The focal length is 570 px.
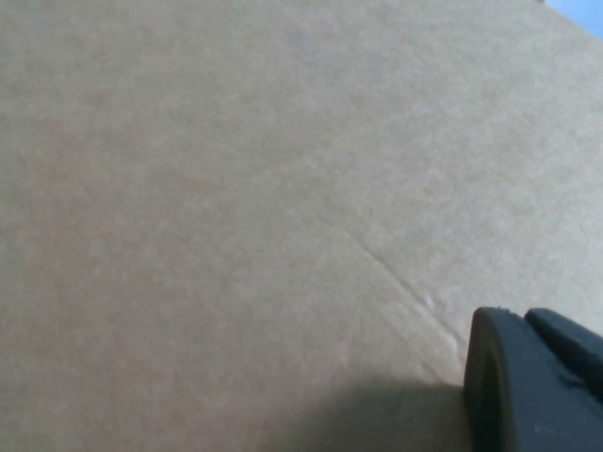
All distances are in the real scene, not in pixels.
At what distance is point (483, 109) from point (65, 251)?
14.6 centimetres

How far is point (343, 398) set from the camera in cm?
12.5

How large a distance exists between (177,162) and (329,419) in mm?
78

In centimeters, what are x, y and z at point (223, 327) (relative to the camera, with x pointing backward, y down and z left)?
(-12.9, 2.1, 1.6)

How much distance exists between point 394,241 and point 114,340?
7.6 cm

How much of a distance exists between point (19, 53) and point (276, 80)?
0.076 meters

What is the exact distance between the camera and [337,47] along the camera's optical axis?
0.204 meters

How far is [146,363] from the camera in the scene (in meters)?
0.120

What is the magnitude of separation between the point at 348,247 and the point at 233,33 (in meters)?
0.092

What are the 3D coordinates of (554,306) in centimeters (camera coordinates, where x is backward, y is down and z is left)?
(-15.4, 2.0, -6.9)

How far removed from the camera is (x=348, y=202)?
16.1cm

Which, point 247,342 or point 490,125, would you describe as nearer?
point 247,342

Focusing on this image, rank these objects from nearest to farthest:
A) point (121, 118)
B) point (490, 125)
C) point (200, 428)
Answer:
1. point (200, 428)
2. point (121, 118)
3. point (490, 125)

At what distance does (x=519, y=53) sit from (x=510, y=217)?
0.303 ft

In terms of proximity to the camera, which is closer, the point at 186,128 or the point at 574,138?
the point at 186,128

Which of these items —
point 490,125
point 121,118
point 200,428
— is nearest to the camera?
point 200,428

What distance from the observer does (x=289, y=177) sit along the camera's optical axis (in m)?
0.161

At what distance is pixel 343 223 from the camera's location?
15.5 cm

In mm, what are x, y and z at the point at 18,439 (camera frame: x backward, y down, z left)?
(-106, 38, 51)

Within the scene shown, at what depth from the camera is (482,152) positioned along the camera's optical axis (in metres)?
0.188

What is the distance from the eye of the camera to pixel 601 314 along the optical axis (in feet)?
0.513

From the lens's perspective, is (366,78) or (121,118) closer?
(121,118)

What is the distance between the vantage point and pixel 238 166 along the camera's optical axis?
15.9 centimetres
